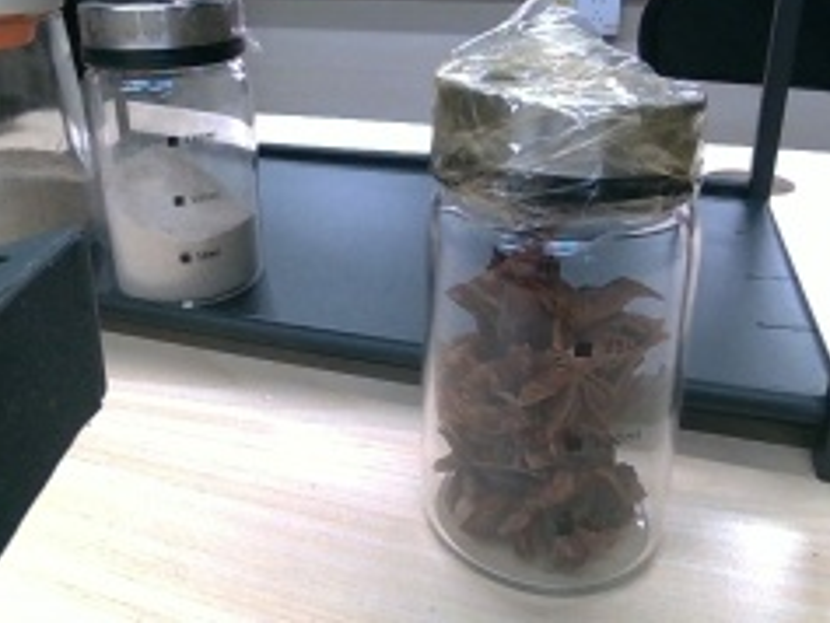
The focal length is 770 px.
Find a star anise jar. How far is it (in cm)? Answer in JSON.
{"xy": [565, 309], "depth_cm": 17.2}
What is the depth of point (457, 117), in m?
0.174
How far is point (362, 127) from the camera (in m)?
0.702
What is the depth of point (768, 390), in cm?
24.8
